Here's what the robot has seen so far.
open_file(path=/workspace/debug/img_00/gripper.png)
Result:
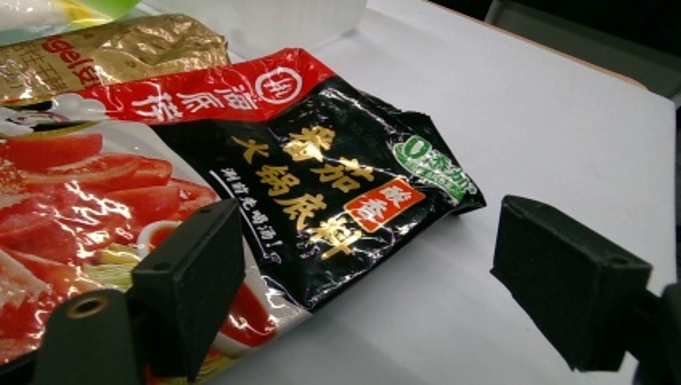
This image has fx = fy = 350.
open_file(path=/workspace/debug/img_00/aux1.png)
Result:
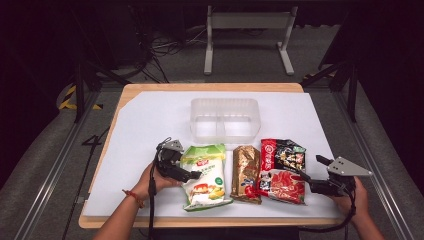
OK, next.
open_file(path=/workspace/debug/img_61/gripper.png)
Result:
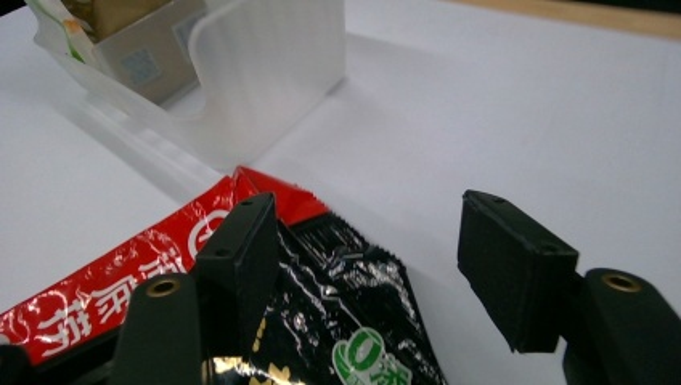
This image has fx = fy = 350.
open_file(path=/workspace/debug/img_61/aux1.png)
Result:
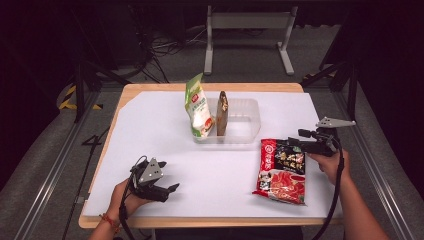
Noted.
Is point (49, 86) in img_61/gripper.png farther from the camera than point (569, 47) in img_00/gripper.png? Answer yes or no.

No

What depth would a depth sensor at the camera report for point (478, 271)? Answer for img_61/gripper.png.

Approximately 9 cm

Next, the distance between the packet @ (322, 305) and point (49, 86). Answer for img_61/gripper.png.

Approximately 37 cm

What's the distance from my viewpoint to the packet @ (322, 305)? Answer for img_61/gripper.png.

Approximately 13 cm

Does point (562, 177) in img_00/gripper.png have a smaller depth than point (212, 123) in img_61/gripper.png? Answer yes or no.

No

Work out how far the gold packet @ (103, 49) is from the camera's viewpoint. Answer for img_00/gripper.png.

Approximately 18 cm

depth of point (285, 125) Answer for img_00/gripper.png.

Approximately 18 cm

